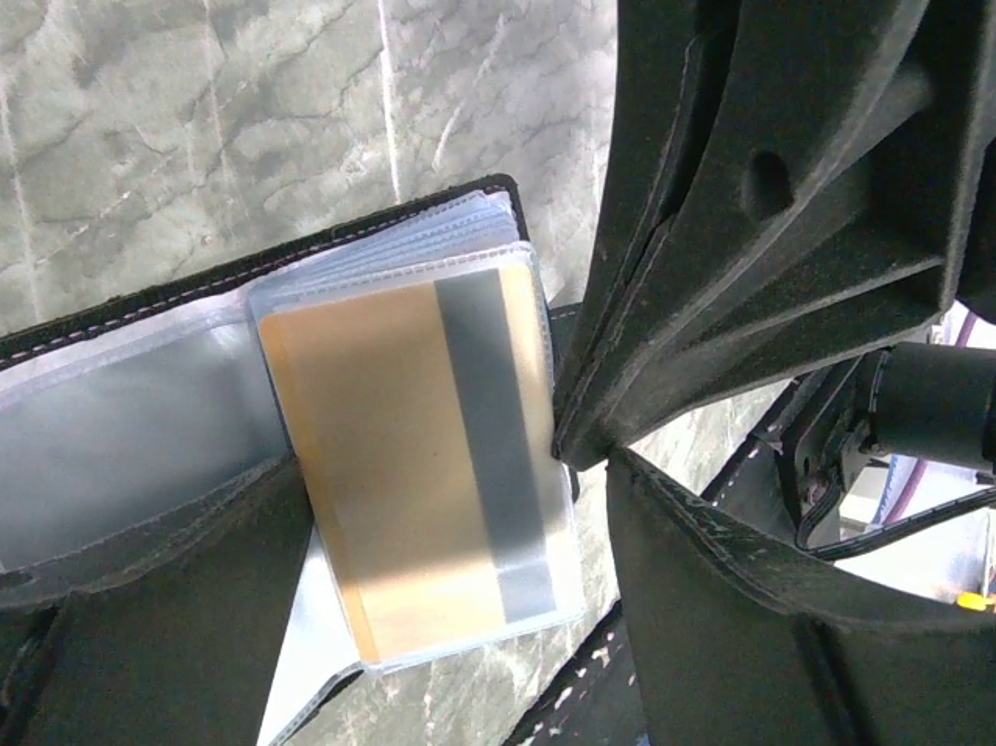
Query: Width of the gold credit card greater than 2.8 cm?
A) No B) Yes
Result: B
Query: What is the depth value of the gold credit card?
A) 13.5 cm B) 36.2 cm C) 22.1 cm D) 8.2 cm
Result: A
